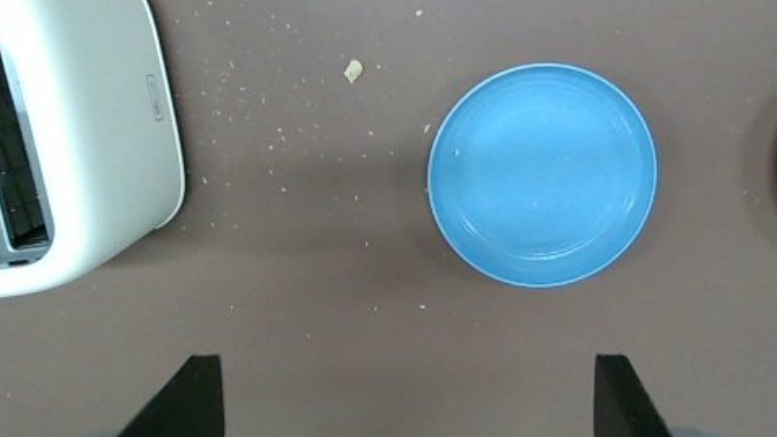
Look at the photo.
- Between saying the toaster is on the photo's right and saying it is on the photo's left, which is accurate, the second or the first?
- the second
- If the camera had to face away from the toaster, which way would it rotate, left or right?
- right
